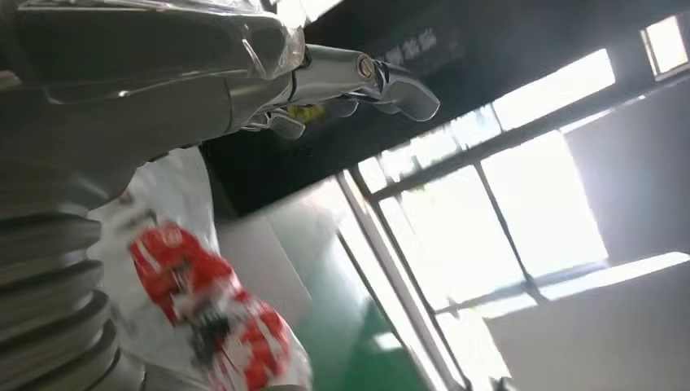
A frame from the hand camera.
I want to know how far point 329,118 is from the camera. 13.5in.
